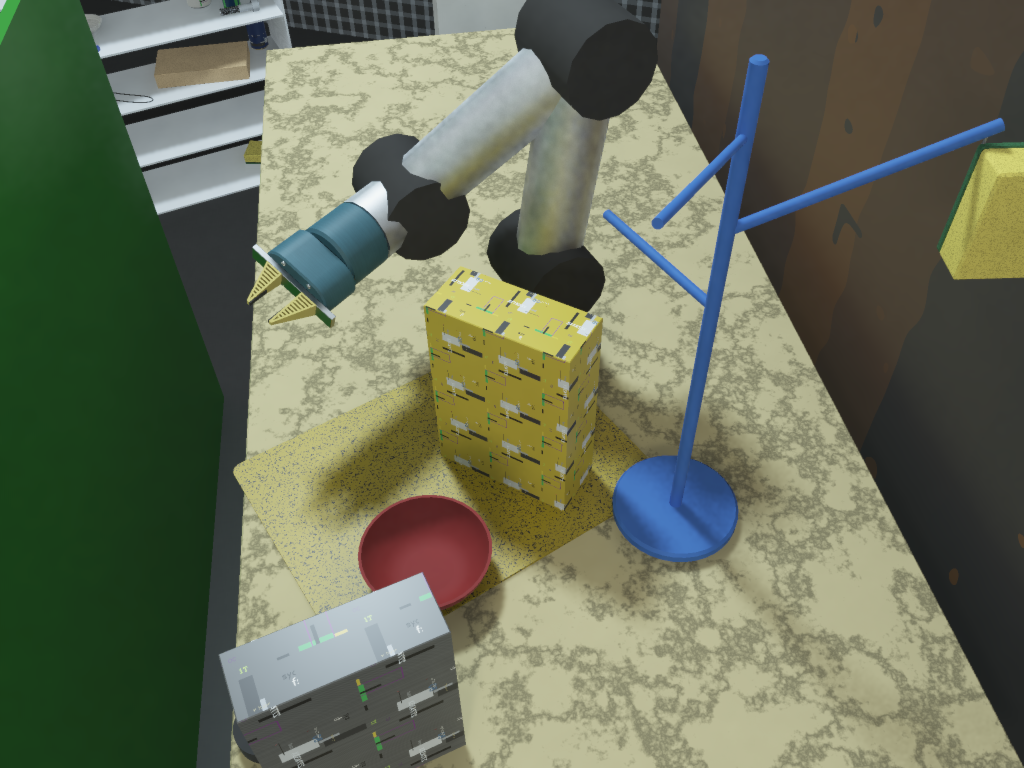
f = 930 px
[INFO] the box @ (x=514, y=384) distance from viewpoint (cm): 87.9
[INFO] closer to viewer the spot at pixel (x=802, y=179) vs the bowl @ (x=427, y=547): bowl @ (x=427, y=547)
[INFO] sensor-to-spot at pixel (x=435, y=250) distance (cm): 99.8
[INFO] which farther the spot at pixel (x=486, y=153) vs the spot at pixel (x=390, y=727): spot at pixel (x=486, y=153)
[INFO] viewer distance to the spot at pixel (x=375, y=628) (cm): 67.2
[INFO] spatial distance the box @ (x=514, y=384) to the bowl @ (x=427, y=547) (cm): 20.1
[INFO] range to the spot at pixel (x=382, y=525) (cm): 93.8
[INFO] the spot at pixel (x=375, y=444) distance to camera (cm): 104.9
